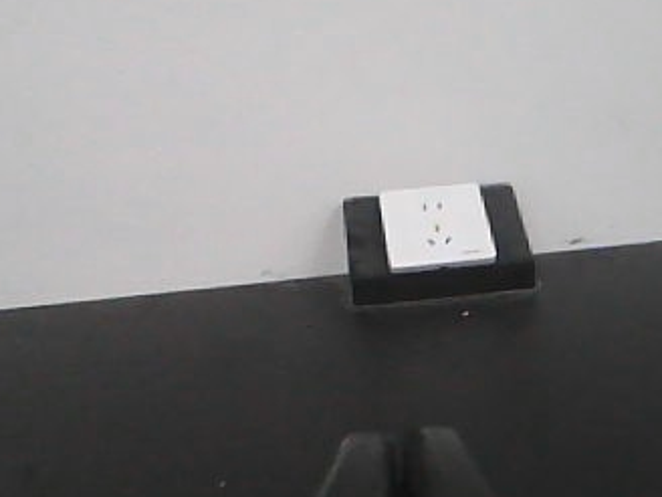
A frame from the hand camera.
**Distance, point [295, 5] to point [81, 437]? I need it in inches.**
~14.9 inches

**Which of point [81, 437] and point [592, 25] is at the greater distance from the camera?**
point [592, 25]

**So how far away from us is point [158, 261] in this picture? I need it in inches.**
~33.6 inches

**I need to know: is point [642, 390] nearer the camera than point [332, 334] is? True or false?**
true

